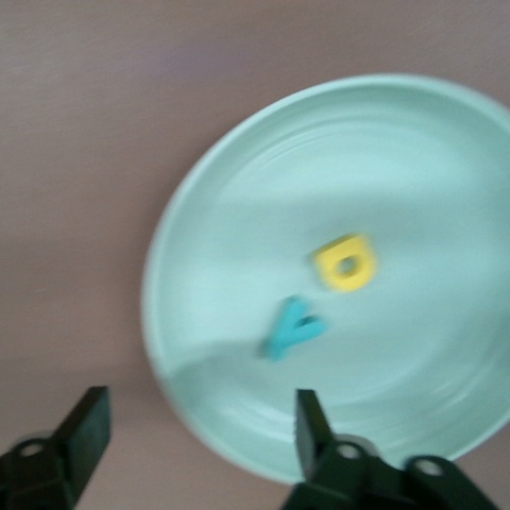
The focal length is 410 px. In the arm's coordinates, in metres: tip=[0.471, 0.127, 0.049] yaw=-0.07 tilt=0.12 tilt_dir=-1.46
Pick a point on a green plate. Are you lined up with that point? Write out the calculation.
Green plate: at (428, 356)
Spot straight below the gripper: (207, 354)
Error right in the picture ≈ 0.118 m
Error up in the picture ≈ -0.008 m
Picture right, in the arm's axes = (cos(yaw), sin(yaw)) = (cos(-0.07), sin(-0.07)) = (0.998, -0.070)
Picture up, in the arm's axes = (-sin(yaw), cos(yaw)) = (0.070, 0.998)
Move = error right · picture right + error up · picture up = 0.118 · (0.998, -0.070) + (-0.008) · (0.070, 0.998) = (0.117, -0.016) m
Goal = tip + move = (0.471, 0.127) + (0.117, -0.016) = (0.588, 0.111) m
Length of the move = √(0.117² + (-0.016)²) = 0.118 m
Lined up (within 0.02 m)? 0.118 ≥ 0.02, so no
